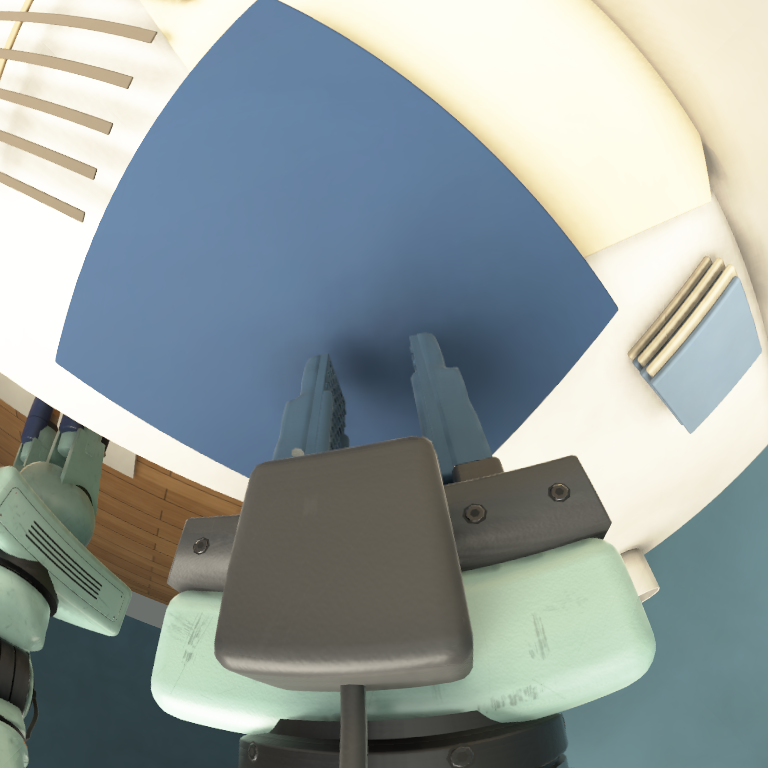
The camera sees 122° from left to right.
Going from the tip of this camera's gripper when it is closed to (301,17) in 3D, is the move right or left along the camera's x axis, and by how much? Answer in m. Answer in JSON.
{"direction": "left", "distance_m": 0.032}

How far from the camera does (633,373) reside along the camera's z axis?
29.8 cm

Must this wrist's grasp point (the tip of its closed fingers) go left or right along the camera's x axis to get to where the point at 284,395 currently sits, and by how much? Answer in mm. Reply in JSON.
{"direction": "left", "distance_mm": 47}

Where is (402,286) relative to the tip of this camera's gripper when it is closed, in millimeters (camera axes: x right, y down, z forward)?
(12, -40, 6)

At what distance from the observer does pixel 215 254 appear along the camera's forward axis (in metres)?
0.142

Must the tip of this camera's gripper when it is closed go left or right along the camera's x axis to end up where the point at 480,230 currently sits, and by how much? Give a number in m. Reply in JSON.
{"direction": "right", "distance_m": 0.049}

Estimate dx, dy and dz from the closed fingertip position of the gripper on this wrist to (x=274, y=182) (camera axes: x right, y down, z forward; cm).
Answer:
(-4.3, -8.0, -2.5)

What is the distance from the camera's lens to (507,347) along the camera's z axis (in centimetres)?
18.7

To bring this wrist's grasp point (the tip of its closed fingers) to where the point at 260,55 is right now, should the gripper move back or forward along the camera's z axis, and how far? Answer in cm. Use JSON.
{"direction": "back", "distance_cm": 5.5}

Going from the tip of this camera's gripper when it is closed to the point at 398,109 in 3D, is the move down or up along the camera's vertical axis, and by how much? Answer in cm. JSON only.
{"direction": "up", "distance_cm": 11.3}

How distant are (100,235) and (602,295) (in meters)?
0.270

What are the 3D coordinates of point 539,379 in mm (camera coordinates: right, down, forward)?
(92, -3, 201)

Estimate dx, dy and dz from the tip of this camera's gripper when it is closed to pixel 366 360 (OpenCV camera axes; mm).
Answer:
(-5, -6, 20)

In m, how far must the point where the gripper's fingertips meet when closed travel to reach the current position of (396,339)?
0.026

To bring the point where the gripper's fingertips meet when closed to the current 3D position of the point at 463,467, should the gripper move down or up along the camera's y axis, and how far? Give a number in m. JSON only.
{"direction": "down", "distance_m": 0.026}

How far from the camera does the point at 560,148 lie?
0.167 m

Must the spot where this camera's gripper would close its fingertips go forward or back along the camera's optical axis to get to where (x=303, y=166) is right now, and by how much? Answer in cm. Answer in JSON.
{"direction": "back", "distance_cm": 2.6}

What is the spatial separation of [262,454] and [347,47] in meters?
0.211

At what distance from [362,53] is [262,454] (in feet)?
0.687

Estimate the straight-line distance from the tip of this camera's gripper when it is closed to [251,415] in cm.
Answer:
7.4
